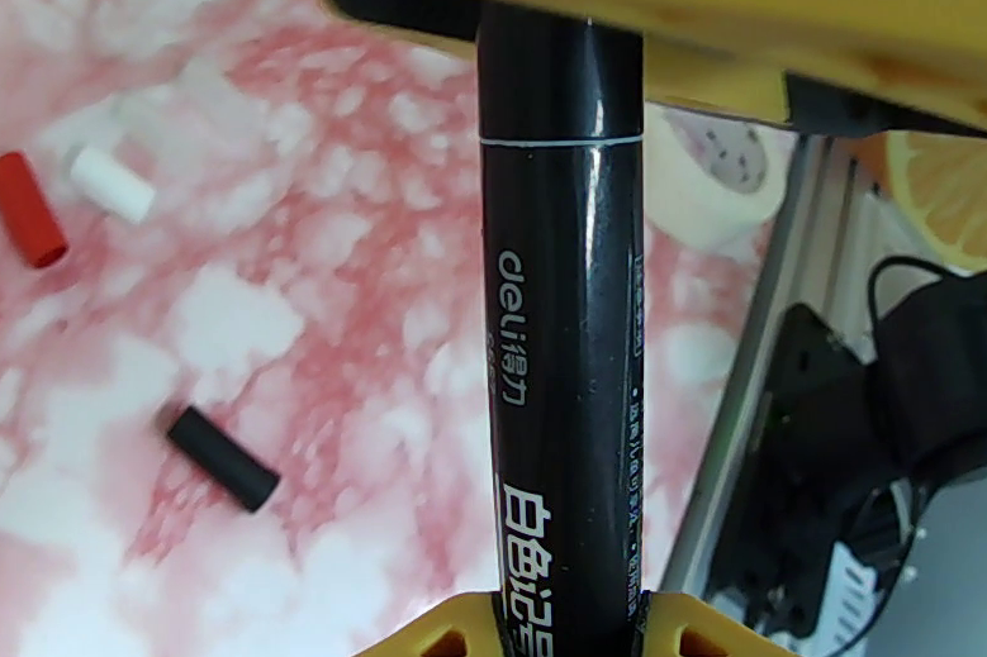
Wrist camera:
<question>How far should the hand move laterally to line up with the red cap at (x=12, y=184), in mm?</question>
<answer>Should be 169 millimetres to the left.</answer>
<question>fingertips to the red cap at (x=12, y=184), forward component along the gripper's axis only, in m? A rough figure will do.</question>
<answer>0.16 metres along the approach axis.</answer>
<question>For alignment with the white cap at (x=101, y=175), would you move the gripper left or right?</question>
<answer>Left for the white cap at (x=101, y=175).</answer>
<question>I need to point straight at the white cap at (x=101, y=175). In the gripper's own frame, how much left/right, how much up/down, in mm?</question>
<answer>The gripper should go 144 millimetres to the left and 23 millimetres down.</answer>
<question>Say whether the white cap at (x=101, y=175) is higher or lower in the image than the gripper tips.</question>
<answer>In the image, the white cap at (x=101, y=175) appears higher than the gripper tips.</answer>
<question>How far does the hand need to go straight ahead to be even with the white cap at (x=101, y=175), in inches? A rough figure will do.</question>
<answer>7 inches ahead.</answer>
